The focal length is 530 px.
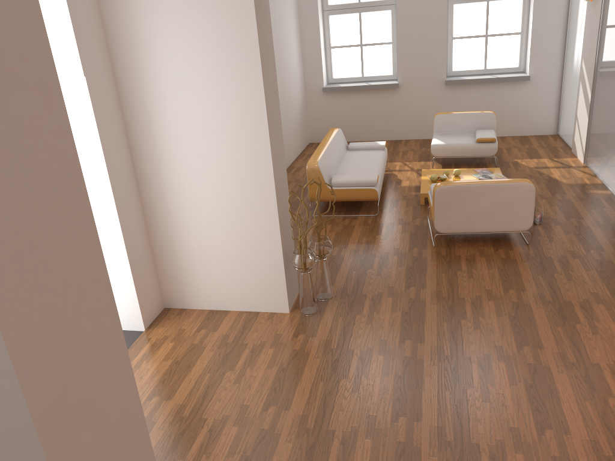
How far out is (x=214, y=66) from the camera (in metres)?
3.70

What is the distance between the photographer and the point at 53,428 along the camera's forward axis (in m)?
1.65

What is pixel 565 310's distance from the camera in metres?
4.06

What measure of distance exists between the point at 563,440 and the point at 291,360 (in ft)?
5.74

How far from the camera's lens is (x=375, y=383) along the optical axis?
11.3 feet

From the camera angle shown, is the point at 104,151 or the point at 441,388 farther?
the point at 104,151

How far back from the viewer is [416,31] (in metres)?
8.81

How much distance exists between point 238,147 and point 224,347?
4.87 feet

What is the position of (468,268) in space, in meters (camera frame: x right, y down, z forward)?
(1.45, 0.34, 4.82)

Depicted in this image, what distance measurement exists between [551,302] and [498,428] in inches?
60.1

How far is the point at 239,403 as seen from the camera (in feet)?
11.1

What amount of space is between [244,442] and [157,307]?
1.77m

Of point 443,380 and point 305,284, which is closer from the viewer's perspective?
point 443,380

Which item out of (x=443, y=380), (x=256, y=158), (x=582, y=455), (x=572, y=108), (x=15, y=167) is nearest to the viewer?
(x=15, y=167)

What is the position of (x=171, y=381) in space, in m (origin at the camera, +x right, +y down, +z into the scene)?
(-0.93, 1.04, 3.66)

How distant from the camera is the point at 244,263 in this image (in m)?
4.27

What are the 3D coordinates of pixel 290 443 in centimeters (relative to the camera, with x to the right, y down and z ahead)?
(-10, 121, 304)

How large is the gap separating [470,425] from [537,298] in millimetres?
1615

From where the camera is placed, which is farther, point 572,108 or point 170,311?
point 572,108

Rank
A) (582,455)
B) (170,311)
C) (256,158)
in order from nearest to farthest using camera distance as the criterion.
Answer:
(582,455) < (256,158) < (170,311)

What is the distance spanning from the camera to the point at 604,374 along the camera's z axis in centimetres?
335

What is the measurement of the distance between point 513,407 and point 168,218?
9.25ft

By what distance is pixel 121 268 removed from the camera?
162 inches
